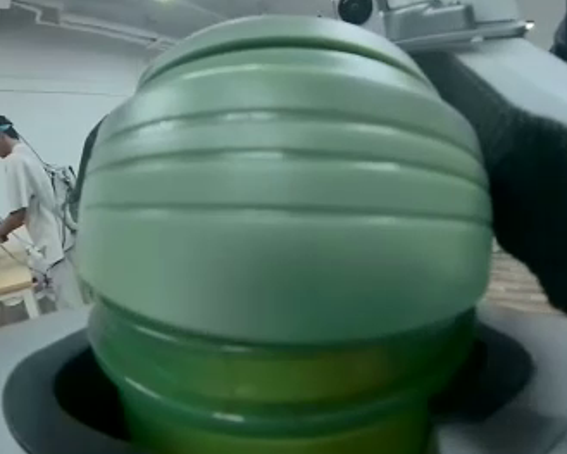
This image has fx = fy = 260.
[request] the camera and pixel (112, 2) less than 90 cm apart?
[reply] no
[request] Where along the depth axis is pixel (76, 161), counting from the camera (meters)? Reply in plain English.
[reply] Relative to the camera, pixel (76, 161) sits at a depth of 2.473 m.
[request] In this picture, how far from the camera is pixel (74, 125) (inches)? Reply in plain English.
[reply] Pixel (74, 125) sits 92.4 in from the camera.
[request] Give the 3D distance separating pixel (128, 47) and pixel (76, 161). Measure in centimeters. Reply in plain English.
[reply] Between pixel (128, 47) and pixel (76, 161), the distance is 161.3 cm.
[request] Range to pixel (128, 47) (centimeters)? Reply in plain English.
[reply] The distance from the camera to pixel (128, 47) is 253.0 cm.
